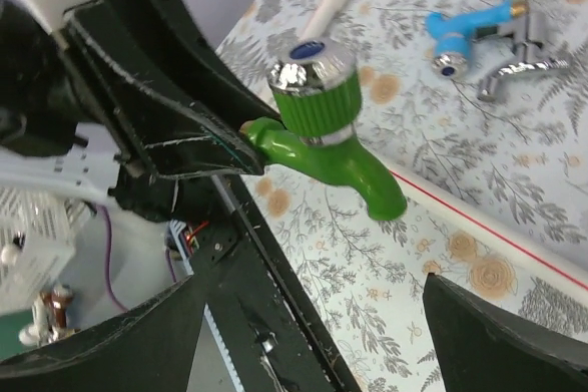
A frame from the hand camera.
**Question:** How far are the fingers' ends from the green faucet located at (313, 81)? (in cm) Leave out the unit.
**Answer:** 7.9

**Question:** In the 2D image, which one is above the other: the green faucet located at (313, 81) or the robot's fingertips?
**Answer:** the green faucet located at (313, 81)

